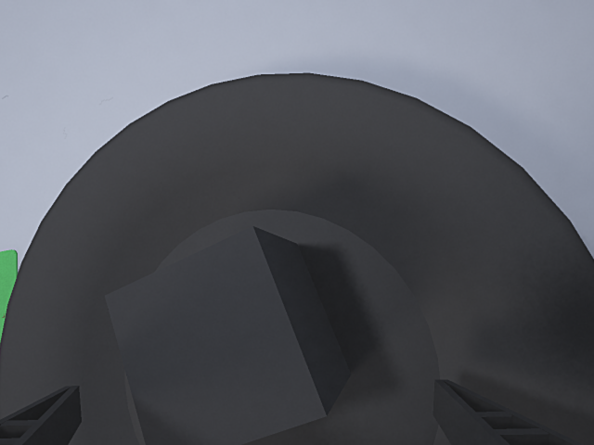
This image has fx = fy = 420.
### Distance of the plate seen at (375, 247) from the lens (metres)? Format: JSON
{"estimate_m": 0.151}

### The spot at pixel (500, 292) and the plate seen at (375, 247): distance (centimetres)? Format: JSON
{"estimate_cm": 4.1}

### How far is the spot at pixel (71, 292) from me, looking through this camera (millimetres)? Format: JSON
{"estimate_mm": 167}

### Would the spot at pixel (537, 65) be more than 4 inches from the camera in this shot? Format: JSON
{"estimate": true}

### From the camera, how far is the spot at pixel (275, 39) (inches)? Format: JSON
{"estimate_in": 7.0}

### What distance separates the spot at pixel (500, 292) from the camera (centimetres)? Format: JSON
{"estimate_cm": 13.1}

